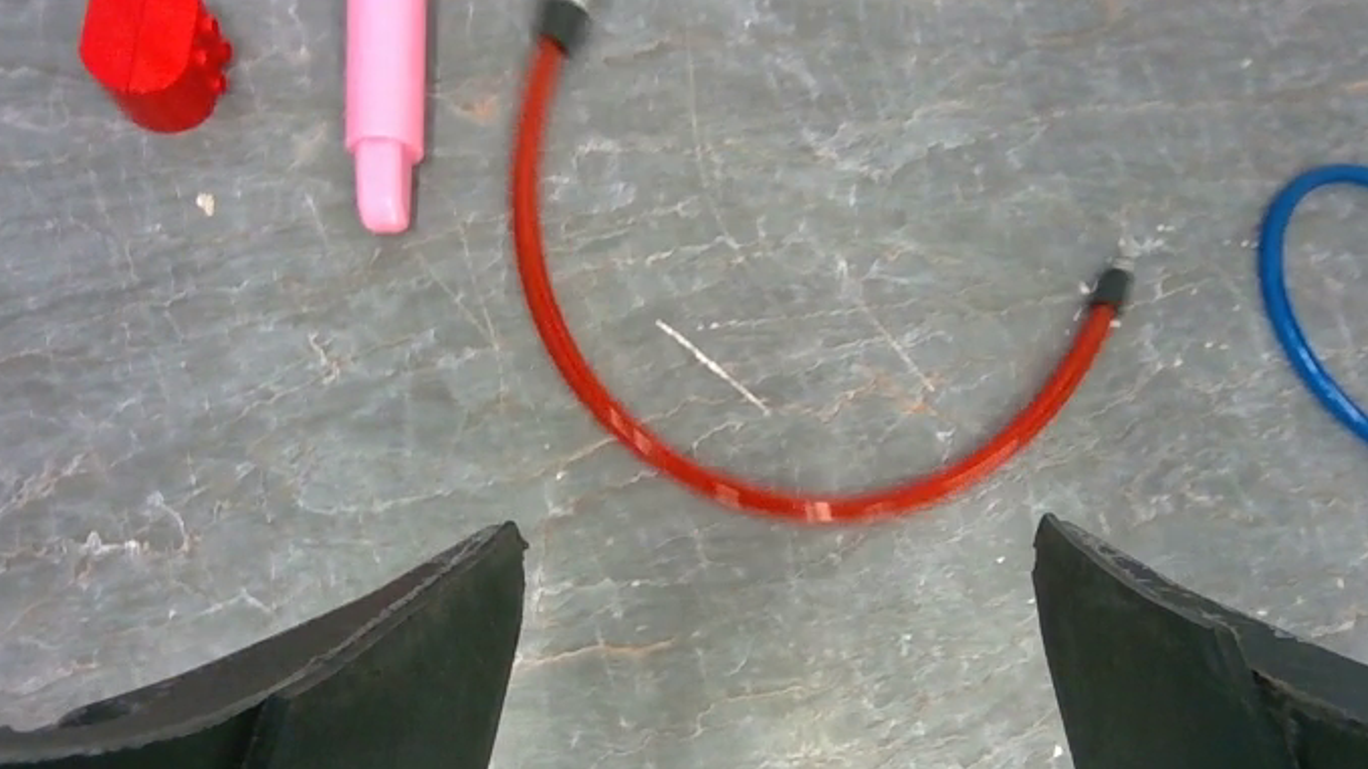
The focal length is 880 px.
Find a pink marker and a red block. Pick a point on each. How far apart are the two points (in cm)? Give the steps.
Pink marker: pixel (384, 172), depth ≈ 37.4 cm
Red block: pixel (152, 45), depth ≈ 35.2 cm
Offset across the image ≈ 9.6 cm
Depth offset = 37.4 - 35.2 = 2.2 cm
Straight-line distance = √(offset across the image² + depth offset²) = √(9.6² + 2.2²) = 9.8 cm
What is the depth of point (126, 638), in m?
0.334
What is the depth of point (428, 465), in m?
0.377
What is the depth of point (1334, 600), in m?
0.492
